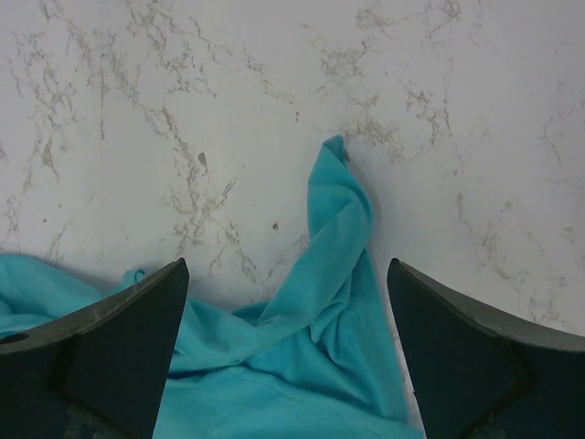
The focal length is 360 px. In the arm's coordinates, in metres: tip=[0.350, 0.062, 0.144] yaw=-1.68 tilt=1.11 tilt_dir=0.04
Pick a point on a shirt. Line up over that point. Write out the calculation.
Shirt: at (338, 265)
Spot straight below the gripper: (329, 281)
Error right in the picture: about 0.007 m
Error up in the picture: about 0.012 m
Picture right, in the arm's axes = (cos(yaw), sin(yaw)) = (cos(-1.68), sin(-1.68)) = (-0.109, -0.994)
Picture up, in the arm's axes = (-sin(yaw), cos(yaw)) = (0.994, -0.109)
Move = error right * picture right + error up * picture up = 0.007 * (-0.109, -0.994) + 0.012 * (0.994, -0.109) = (0.011, -0.008) m
Target = tip + move = (0.350, 0.062) + (0.011, -0.008) = (0.361, 0.054) m
Distance to move = sqrt(0.011^2 + (-0.008)^2) = 0.014 m
Lined up before moving (within 0.02 m)? 0.014 < 0.02, so yes
